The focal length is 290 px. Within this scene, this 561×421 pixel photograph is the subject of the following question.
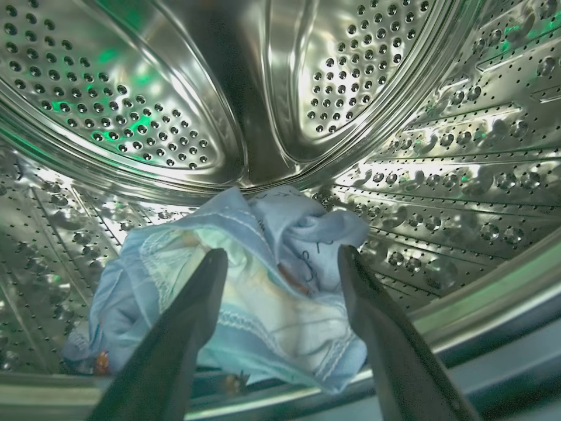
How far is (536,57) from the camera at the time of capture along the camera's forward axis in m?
0.193

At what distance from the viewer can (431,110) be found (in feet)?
0.843

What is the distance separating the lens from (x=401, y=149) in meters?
0.265

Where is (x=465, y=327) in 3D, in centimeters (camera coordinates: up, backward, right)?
(-4.9, -11.7, 7.8)

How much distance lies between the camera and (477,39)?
0.227 metres

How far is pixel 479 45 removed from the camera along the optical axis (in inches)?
8.98

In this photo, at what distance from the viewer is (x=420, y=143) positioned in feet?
0.846

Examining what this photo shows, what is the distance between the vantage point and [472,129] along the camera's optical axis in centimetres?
23.0

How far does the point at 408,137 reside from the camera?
0.864ft

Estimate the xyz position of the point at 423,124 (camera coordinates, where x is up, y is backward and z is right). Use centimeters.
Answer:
(8.1, -26.1, 13.5)

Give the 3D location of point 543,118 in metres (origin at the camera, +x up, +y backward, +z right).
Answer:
(0.065, -0.189, 0.188)

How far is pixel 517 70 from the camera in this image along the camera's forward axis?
0.674ft
